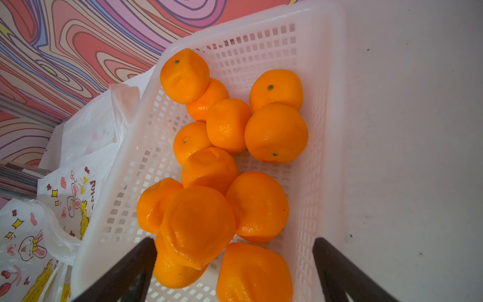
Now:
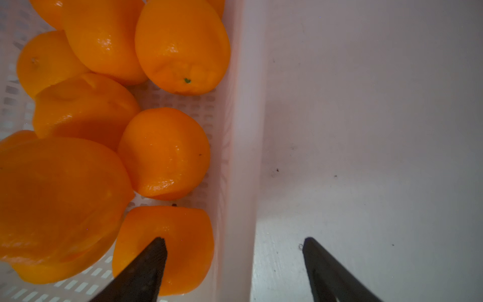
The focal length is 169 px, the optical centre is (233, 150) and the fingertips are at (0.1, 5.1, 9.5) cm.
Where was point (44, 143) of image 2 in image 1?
[197, 189]
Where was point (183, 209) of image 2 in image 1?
[268, 251]
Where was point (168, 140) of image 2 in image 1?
[262, 195]
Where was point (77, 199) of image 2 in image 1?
[211, 227]
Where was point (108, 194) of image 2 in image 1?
[226, 228]
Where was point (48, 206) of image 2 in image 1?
[199, 228]
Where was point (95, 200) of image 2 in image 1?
[219, 230]
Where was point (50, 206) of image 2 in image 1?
[199, 228]
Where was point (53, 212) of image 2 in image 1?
[201, 232]
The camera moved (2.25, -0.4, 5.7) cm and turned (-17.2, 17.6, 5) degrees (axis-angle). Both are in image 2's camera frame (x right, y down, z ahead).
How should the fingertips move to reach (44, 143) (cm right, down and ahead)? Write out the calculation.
In image 1: (197, 189)
Lens distortion: small
Without the rotation = (197, 189) rotated by (17.2, -17.6, -5) degrees = (140, 144)
Shift in x = 140 - 44 = 96 px
Pixels from centre = 140 - 233 = -93 px
Depth = (focal length * move right - pixels from centre * move ahead) / shift = (169 * 2.25 - (-93) * 5.7) / 96 = (380.25 - (-530.1)) / 96 = 910.35 / 96 = 9.5 cm
Right of the camera = (x - centre x) * depth / focal length = (44 - 233) * 9.5 / 169 = -10.6 cm
Down from the camera = (y - centre y) * depth / focal length = (143 - 150) * 9.5 / 169 = -0.4 cm
From the fingertips = (right, down, depth) - fingertips = (-10.6, -0.4, 9.5) - (0.1, 5.1, 9.5) = (-10.7, -5.5, 0.0) cm
Would closing now pinch that exact spot? no
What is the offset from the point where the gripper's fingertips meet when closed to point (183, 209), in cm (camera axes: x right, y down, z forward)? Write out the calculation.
In image 1: (268, 251)
Lens distortion: small
Without the rotation = (268, 251) rotated by (17.2, -17.6, -5) degrees = (220, 189)
Shift in x = 220 - 183 = 37 px
Pixels from centre = 220 - 233 = -13 px
Depth = (focal length * move right - pixels from centre * move ahead) / shift = (169 * 2.25 - (-13) * 5.7) / 37 = (380.25 - (-74.1)) / 37 = 454.35 / 37 = 12.3 cm
Right of the camera ≈ -3.6 cm
Down from the camera ≈ 4.0 cm
From the fingertips = (right, down, depth) - fingertips = (-3.6, 4.0, 12.3) - (0.1, 5.1, 9.5) = (-3.7, -1.1, 2.8) cm
Would closing now pinch that exact spot? no
